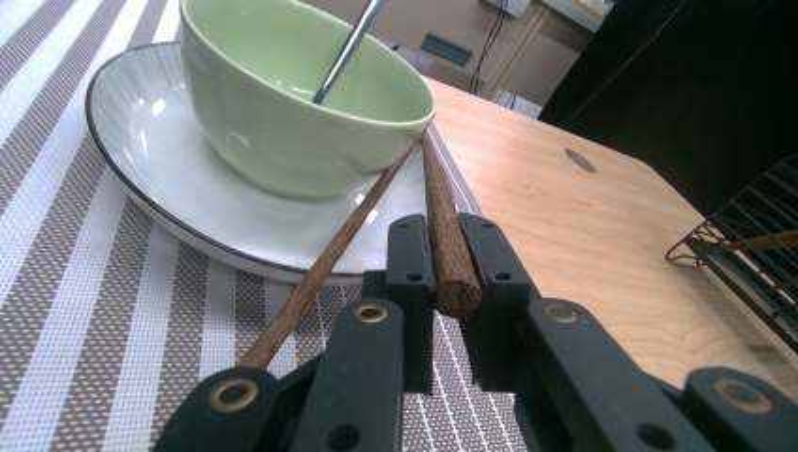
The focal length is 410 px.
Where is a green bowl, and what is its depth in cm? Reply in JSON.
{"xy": [303, 147], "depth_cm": 16.4}
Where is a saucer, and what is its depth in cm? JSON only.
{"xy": [268, 232], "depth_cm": 18.8}
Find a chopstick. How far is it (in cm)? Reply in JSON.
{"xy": [458, 290], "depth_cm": 7.9}
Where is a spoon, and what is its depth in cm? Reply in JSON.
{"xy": [334, 76], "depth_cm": 22.7}
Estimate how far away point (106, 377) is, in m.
0.124
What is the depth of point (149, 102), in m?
0.201
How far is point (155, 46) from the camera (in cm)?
20.8
